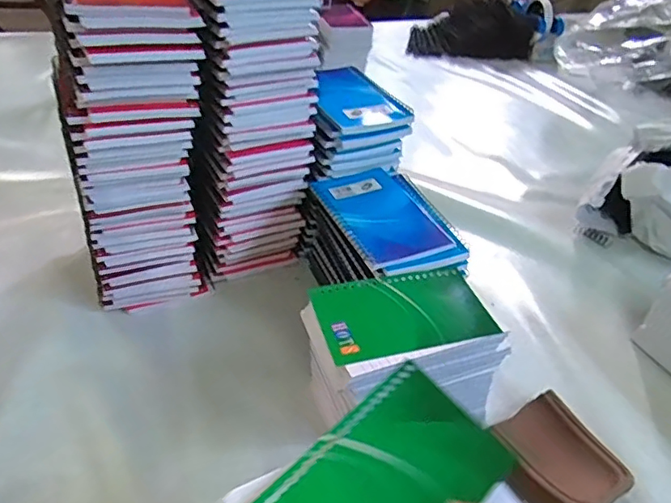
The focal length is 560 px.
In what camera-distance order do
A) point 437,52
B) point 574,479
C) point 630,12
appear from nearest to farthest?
point 574,479 → point 630,12 → point 437,52

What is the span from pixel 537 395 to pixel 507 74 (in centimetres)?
82.8

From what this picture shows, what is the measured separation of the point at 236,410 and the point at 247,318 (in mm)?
110

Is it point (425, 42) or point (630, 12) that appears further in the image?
point (425, 42)

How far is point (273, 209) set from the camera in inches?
21.85

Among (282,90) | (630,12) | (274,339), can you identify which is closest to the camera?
(282,90)

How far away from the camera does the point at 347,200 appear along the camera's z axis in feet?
1.715

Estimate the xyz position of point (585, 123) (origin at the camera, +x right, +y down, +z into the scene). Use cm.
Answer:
(44.3, -22.7, 98.4)

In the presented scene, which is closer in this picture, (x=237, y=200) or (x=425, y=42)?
(x=237, y=200)

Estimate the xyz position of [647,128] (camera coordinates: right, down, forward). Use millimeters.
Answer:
(394, -155, 701)

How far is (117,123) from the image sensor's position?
425mm

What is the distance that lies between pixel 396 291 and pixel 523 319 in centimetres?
19.4

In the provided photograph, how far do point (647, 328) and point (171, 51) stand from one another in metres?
0.494

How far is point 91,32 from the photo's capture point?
0.375 meters

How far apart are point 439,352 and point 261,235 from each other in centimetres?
24.3

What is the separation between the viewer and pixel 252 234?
1.834 feet

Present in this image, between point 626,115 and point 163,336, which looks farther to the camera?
point 626,115

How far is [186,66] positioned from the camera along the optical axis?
0.420 meters

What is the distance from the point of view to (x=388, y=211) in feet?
1.685

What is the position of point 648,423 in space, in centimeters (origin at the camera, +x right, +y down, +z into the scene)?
(27.3, 15.0, 48.5)

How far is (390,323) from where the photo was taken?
1.368ft

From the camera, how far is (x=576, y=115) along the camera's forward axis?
1011 mm

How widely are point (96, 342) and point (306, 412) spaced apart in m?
0.207
